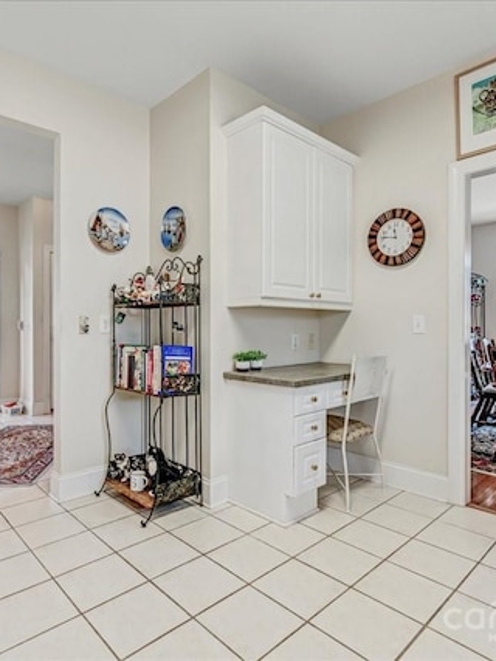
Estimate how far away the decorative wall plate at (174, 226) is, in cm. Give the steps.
Edge pixels: (175, 205), (171, 252)
Real span ≈ 31.3 cm
Span in pixels = sqrt((175 - 171)^2 + (252 - 205)^2) = 47 px
Focal length ≈ 430 px
Distance from the camera = focal length * real span / span in pixels = 430 * 31.3 / 47 = 286.4 cm
